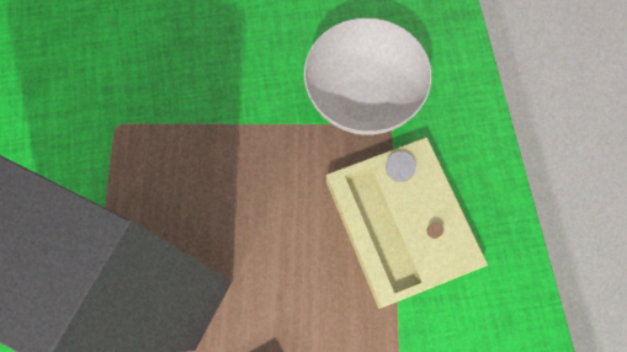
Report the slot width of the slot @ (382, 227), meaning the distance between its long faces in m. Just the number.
0.026
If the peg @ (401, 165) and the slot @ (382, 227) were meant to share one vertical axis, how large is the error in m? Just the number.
0.058
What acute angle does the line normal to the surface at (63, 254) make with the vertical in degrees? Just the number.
0
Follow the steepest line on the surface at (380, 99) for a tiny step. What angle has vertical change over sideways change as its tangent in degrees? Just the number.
2
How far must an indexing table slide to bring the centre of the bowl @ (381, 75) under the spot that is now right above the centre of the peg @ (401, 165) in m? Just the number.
0.083
